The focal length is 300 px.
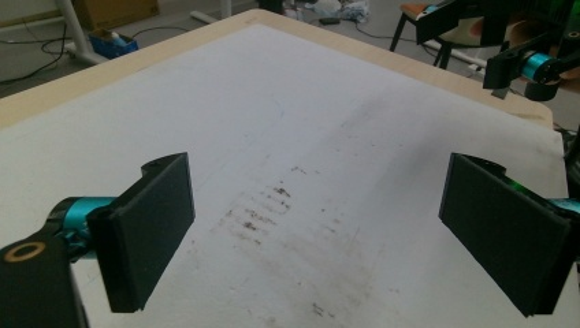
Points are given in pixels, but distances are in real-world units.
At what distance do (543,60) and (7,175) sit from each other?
1.454 feet

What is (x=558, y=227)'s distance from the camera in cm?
6.0

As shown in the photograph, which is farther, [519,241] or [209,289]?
[209,289]

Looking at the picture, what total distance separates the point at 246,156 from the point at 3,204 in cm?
19.8

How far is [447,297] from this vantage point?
0.216 m

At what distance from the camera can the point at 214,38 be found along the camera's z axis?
1.691ft

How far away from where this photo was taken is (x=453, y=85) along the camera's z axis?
0.480 m

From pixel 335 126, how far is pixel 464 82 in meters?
0.294

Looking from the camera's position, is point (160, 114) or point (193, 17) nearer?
point (160, 114)

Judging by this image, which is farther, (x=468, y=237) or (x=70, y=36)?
(x=70, y=36)

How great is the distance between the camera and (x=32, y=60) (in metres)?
1.595

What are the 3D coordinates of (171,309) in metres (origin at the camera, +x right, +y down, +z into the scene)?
(-0.077, 0.095, 0.192)

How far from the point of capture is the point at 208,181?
27.1 cm

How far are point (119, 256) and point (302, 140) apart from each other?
26.9cm

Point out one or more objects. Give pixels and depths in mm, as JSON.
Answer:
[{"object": "stained sheet", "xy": [274, 137], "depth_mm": 323}]

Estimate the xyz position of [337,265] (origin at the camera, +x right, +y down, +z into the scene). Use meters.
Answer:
(0.035, 0.077, 0.224)

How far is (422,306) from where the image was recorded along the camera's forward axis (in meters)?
0.209

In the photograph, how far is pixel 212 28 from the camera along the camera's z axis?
55.7 cm
